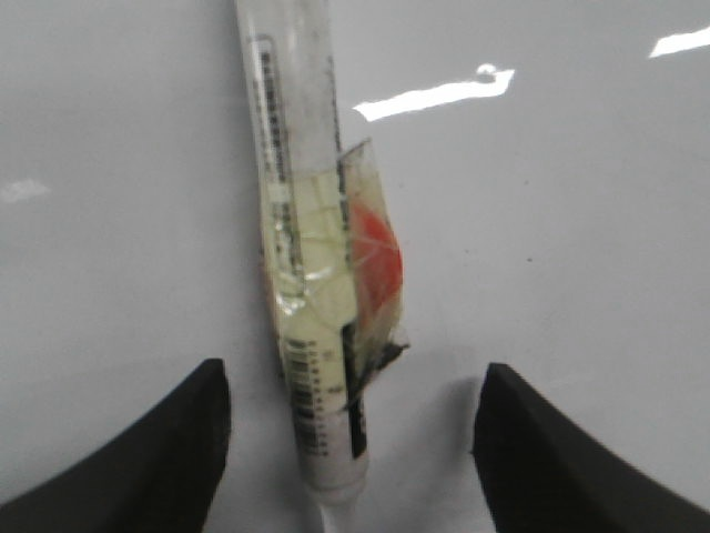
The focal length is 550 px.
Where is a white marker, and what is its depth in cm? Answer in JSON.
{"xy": [305, 255], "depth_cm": 9.7}
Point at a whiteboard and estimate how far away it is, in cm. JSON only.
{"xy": [577, 222], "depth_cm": 12.6}
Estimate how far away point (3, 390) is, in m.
0.119
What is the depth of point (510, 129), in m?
0.120
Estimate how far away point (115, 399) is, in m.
0.122
